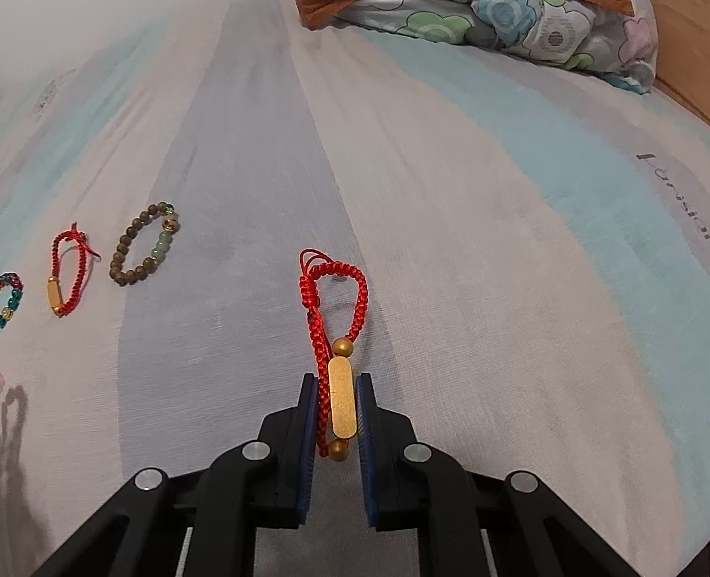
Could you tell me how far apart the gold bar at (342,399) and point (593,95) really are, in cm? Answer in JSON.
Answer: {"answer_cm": 59.2}
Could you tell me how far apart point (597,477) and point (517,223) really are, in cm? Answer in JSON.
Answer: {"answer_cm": 16.5}
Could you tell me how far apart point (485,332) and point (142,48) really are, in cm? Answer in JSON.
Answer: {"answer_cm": 98.4}
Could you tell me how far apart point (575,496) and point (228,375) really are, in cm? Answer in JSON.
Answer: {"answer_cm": 18.1}
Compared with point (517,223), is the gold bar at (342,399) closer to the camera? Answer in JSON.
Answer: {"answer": true}
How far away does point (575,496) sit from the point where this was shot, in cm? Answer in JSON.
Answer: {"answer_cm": 11.8}
